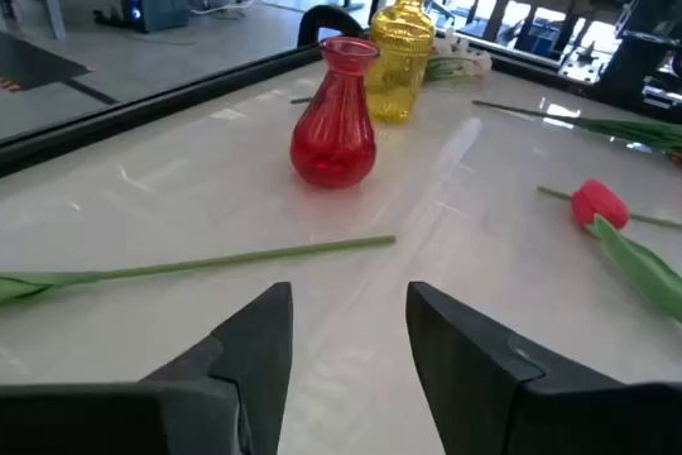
The green flower stem @ [659, 221], left of the hand or right of it?
1) left
2) right
Answer: 2
Does the leaf @ [666, 290] appear on the left or right relative to the tool tip?
1) left
2) right
Answer: 2
How far in front of the tool tip does the leaf @ [666, 290] sit along the approach axis, ignoring sideways offset?
1) 0.077m
2) 0.484m
3) 0.263m
4) 0.142m
Answer: 4
